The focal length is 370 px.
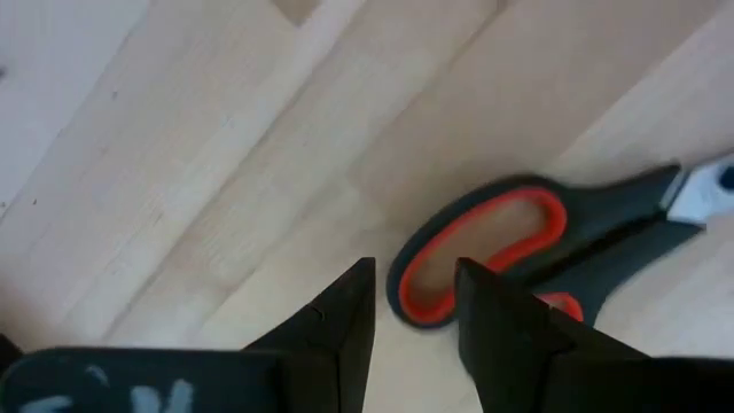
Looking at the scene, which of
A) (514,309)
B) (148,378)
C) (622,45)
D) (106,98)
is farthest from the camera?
(106,98)

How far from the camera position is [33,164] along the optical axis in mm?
150

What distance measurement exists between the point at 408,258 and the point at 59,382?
11.1cm

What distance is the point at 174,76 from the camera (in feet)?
0.452

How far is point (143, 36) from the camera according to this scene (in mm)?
136

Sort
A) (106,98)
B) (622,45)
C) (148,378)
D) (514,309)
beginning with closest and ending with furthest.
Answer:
(148,378) < (514,309) < (622,45) < (106,98)

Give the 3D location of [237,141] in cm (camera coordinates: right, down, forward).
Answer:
(-5.0, -2.6, 14.0)

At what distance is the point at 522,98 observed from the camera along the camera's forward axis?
0.127 meters

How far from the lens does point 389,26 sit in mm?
127

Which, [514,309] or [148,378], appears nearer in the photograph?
[148,378]

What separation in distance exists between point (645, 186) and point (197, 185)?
16.2 cm

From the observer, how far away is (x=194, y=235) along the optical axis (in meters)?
0.148

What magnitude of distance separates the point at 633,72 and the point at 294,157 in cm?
12.0

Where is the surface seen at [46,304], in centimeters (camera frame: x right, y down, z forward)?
(-14.2, 4.1, 16.1)

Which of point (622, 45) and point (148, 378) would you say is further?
point (622, 45)

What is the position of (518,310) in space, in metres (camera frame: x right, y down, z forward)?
(0.029, 0.019, 0.071)

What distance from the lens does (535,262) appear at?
131 mm

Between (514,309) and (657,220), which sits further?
(657,220)

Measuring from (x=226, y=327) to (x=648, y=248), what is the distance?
16.1 centimetres

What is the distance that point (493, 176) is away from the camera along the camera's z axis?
0.436 feet

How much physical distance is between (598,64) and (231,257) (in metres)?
0.150

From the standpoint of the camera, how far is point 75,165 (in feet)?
0.486
